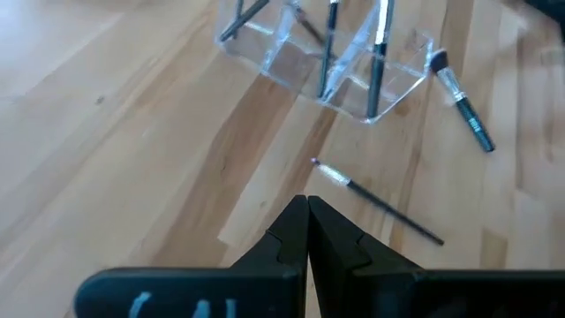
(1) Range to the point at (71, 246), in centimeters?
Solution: Close to 18.4 centimeters.
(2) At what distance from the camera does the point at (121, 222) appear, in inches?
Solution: I'd say 7.8 inches.
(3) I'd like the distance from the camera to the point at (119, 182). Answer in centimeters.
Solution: The point at (119, 182) sits about 20.8 centimeters away.
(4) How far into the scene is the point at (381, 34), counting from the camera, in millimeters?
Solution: Roughly 249 millimeters.
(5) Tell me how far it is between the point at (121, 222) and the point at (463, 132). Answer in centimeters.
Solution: Somewhere around 35.9 centimeters.
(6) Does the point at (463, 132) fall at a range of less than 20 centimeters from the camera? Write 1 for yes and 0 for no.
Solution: 0
